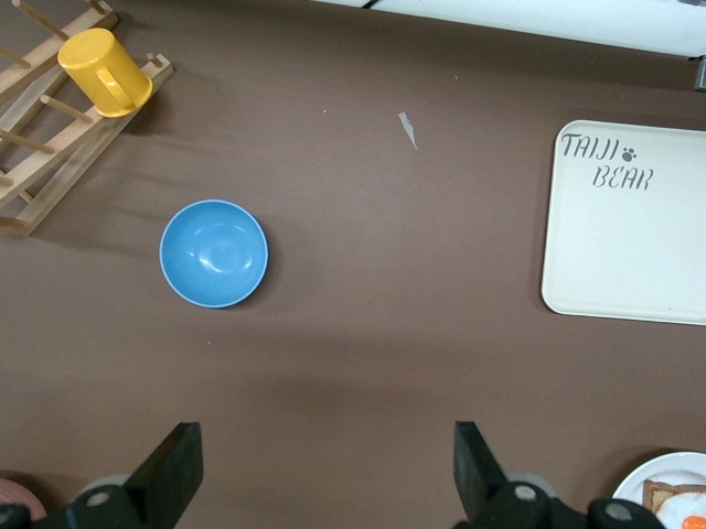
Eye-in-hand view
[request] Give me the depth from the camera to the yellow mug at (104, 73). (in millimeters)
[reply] 464
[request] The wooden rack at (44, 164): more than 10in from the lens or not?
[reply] Yes.
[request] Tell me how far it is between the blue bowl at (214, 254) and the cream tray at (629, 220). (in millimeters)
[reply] 567
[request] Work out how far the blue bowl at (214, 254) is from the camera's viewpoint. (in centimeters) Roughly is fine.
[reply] 57
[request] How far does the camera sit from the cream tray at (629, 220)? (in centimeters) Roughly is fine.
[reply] 58
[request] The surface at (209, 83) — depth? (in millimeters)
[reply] 573
